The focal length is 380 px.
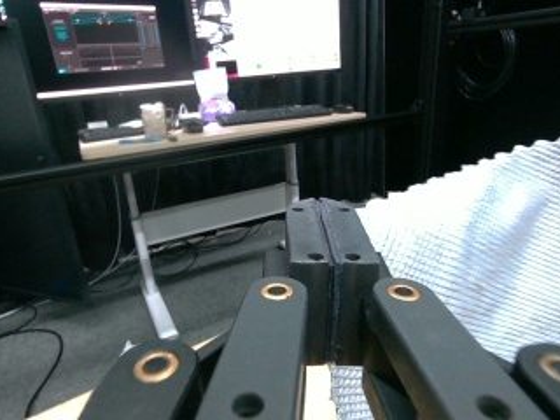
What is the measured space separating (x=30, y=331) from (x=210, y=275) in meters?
0.759

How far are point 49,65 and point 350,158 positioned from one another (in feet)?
5.857

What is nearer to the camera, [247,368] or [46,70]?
[247,368]

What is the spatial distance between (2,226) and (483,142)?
1847mm

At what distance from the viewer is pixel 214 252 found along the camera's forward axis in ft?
6.686

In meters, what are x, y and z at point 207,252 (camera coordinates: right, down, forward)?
(-0.389, 0.230, 2.041)

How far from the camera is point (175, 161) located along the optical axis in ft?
3.302

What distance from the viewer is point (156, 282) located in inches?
70.51

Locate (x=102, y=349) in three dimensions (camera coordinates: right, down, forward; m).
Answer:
(-0.657, 0.515, 1.398)

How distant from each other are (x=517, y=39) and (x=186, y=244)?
5.725 ft

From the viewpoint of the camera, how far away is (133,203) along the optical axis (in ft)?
4.908

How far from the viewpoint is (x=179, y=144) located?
1.093m

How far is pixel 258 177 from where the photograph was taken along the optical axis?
2216 millimetres

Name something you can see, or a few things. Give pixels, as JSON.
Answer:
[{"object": "cloth", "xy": [539, 254]}]

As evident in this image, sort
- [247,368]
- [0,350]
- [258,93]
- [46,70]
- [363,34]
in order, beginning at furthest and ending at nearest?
1. [363,34]
2. [258,93]
3. [0,350]
4. [46,70]
5. [247,368]

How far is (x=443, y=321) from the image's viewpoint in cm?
6.4

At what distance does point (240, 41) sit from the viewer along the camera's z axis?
1.529 meters

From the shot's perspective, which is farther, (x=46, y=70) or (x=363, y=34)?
(x=363, y=34)
